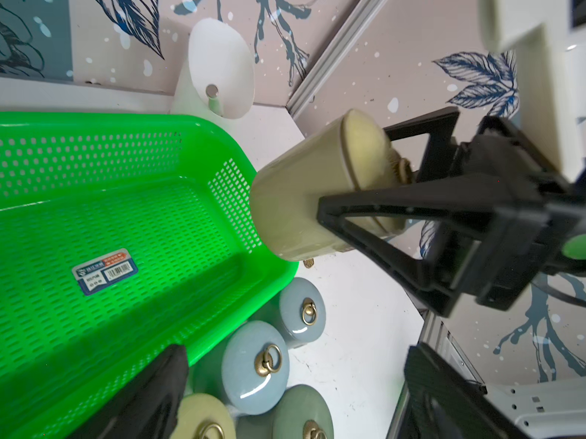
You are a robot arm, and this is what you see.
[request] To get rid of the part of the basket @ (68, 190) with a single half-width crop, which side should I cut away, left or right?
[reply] left
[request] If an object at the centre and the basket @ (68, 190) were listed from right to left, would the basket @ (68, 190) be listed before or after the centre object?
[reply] after
